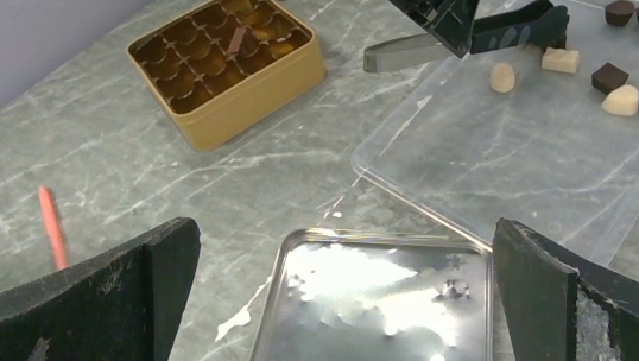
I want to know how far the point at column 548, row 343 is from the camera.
Close to 103 millimetres.

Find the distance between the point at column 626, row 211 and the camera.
About 417 millimetres.

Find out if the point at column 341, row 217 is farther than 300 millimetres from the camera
Yes.

